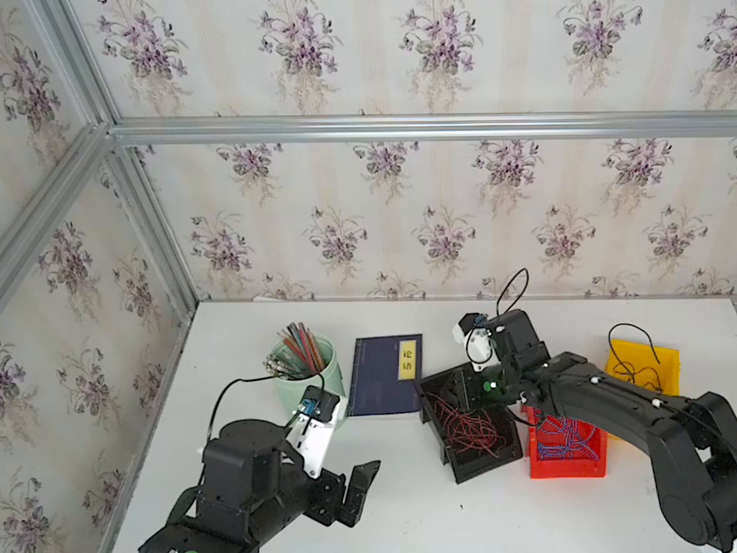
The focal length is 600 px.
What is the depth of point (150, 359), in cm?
112.2
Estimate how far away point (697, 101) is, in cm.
97.2
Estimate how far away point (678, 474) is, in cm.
56.3
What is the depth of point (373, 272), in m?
1.223
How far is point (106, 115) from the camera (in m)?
0.929
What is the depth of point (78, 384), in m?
0.917
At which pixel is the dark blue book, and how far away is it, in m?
(387, 373), 1.095 m
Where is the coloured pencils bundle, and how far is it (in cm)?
(298, 353), 97.7 cm
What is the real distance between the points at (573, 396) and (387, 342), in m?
0.521
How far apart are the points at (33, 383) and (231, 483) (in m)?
0.488
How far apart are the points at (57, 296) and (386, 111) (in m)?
0.574
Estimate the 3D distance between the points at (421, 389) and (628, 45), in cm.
62.0
